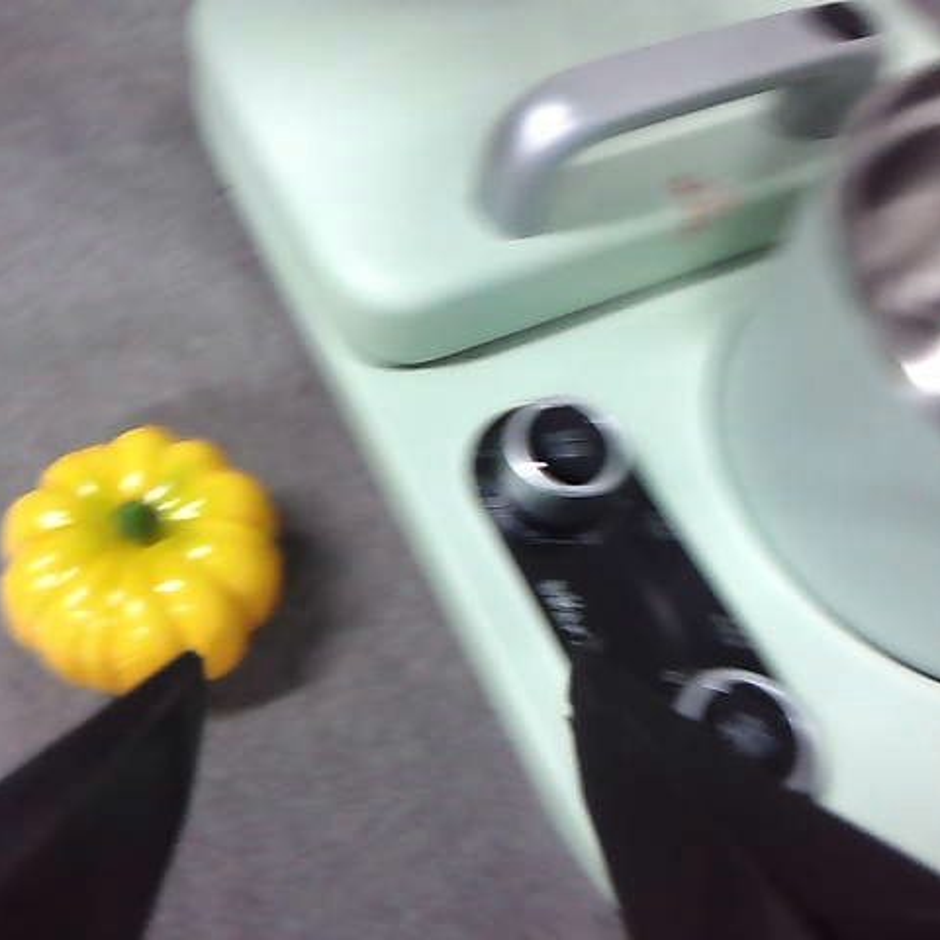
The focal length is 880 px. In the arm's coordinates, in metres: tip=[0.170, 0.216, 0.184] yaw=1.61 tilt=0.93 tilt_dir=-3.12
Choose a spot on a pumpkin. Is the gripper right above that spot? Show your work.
Pumpkin: at (140, 549)
Spot straight below the gripper: (367, 862)
Error right in the image: about -0.066 m
Error up in the image: about 0.073 m
Image right, in the arm's axes = (cos(yaw), sin(yaw)) = (cos(1.61), sin(1.61)) = (-0.039, 0.999)
Image up, in the arm's axes = (-sin(yaw), cos(yaw)) = (-0.999, -0.039)
Move = error right * image right + error up * image up = -0.066 * (-0.039, 0.999) + 0.073 * (-0.999, -0.039) = (-0.070, -0.069) m
New position = tip + move = (0.170, 0.216) + (-0.070, -0.069) = (0.100, 0.147) m
Distance to move = sqrt((-0.070)^2 + (-0.069)^2) = 0.098 m
Lined up (within 0.02 m)? 0.098 >= 0.02, so no
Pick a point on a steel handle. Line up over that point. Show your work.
Steel handle: at (819, 53)
Spot straight below the gripper: (367, 862)
Error right in the image: about 0.125 m
Error up in the image: about 0.196 m
Image right, in the arm's axes = (cos(yaw), sin(yaw)) = (cos(1.61), sin(1.61)) = (-0.039, 0.999)
Image up, in the arm's axes = (-sin(yaw), cos(yaw)) = (-0.999, -0.039)
Move = error right * image right + error up * image up = 0.125 * (-0.039, 0.999) + 0.196 * (-0.999, -0.039) = (-0.201, 0.117) m
New position = tip + move = (0.170, 0.216) + (-0.201, 0.117) = (-0.031, 0.333) m
Distance to move = sqrt((-0.201)^2 + 0.117^2) = 0.233 m
Lined up to begin with (within 0.02 m)? 0.233 >= 0.02, so no
